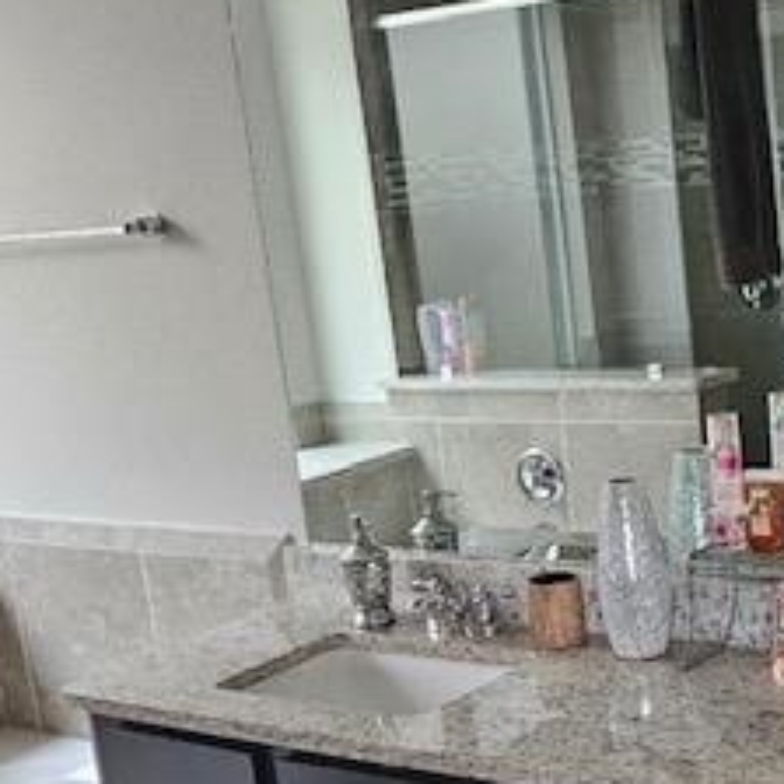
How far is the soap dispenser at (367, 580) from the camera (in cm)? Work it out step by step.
Edge pixels: (360, 515), (368, 631)
Physical size ≈ 19.9 cm
Size in the image = √((368 − 360)² + (631 − 515)²) = 116 px
Focal length ≈ 1630 px
Depth = focal length × physical size / size in the image = 1630 × 19.9 / 116 = 279.6 cm
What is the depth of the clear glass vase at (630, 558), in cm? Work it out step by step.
Edge pixels: (634, 479), (634, 661)
Physical size ≈ 26.9 cm
Size in the image = 661 − 479 = 182 px
Depth = focal length × physical size / size in the image = 1630 × 26.9 / 182 = 240.9 cm
